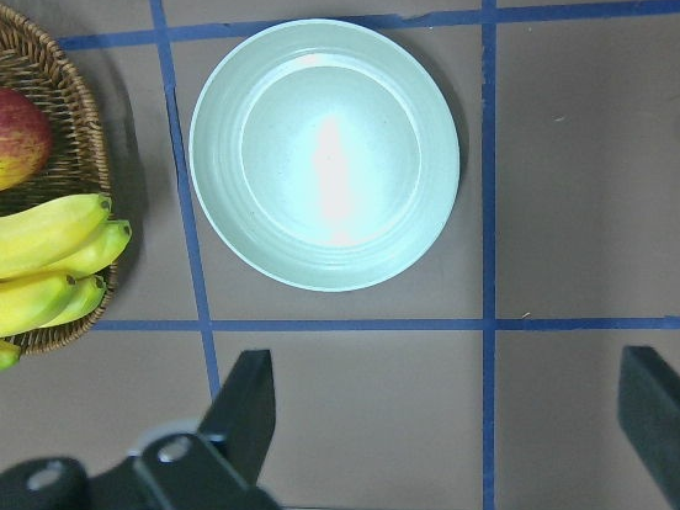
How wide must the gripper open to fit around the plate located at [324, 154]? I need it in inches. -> I'd put it at 7.7 inches.
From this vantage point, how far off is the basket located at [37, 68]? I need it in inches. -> About 16.8 inches from the camera.
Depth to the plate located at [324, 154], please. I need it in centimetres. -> About 43.2 centimetres from the camera.
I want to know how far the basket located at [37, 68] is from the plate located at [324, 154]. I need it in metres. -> Around 0.223 metres, point to point.
